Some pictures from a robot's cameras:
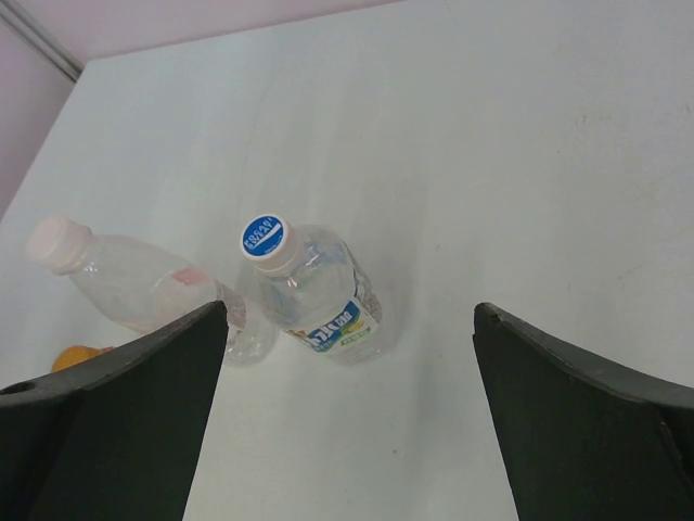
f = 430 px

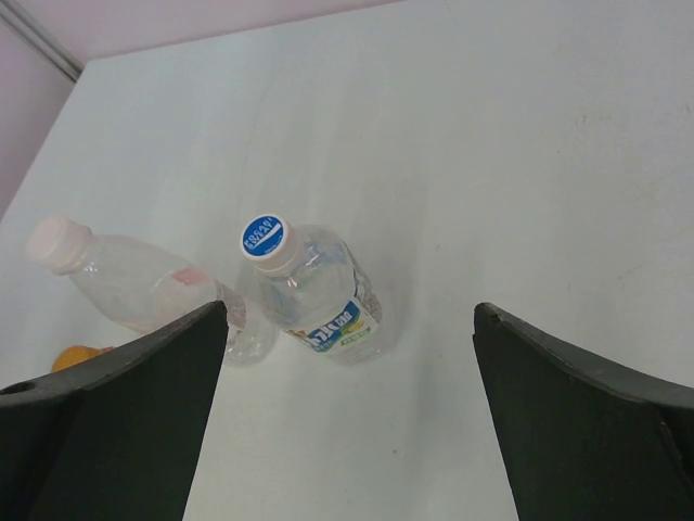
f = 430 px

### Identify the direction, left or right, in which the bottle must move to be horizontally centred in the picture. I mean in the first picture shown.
Right

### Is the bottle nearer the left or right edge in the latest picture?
Left

